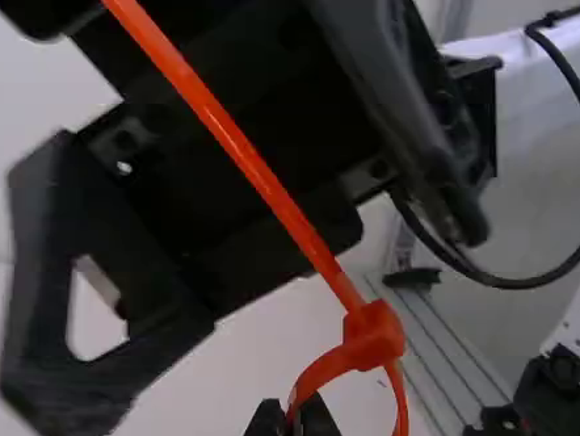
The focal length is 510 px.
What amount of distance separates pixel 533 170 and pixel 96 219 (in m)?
0.99

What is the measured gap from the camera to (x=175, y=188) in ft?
0.50

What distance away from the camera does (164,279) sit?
0.457 ft

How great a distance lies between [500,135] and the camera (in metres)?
0.26

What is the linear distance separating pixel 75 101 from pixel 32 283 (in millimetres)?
778

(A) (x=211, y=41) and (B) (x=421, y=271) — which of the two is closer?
(A) (x=211, y=41)

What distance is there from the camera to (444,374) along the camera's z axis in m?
0.67

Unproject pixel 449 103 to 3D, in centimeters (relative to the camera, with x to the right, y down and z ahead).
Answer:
(3.9, -2.8, 12.6)

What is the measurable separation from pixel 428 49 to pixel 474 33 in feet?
2.65

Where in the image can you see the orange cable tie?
[226, 131]

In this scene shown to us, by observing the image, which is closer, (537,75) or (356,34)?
(356,34)

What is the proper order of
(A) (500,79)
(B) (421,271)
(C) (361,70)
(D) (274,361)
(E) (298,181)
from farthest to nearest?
(B) (421,271), (D) (274,361), (A) (500,79), (E) (298,181), (C) (361,70)

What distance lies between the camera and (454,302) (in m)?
1.06

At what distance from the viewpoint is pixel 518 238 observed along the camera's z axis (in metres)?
1.03

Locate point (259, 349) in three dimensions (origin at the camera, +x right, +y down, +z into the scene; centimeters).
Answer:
(-4.4, 18.9, 72.7)

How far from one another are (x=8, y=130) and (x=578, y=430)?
32.69 inches

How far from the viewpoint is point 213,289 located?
0.501 ft

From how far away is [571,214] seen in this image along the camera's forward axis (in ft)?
3.36
